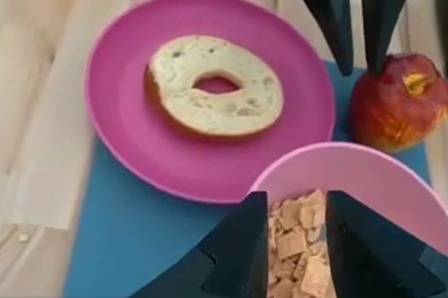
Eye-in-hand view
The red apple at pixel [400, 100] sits 31.6 cm from the camera.
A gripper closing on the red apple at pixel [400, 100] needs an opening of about 8.2 cm.
